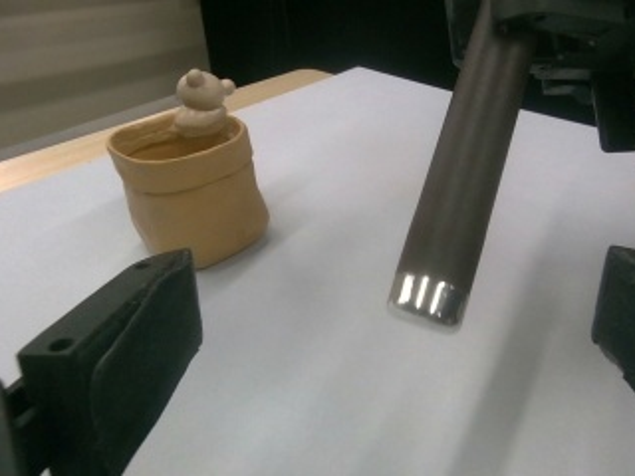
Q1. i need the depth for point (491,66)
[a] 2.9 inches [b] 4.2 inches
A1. [b]

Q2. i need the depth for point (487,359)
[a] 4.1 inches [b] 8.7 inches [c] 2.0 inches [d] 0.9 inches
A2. [b]

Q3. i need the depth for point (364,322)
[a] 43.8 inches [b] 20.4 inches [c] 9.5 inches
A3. [c]

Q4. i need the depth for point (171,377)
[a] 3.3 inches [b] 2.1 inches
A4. [a]

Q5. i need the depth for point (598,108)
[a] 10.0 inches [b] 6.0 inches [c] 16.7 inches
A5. [b]

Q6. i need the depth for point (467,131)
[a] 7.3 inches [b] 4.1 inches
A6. [b]

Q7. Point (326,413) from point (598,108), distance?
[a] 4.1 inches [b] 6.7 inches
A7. [b]

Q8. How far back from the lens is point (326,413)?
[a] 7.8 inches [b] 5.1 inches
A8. [a]

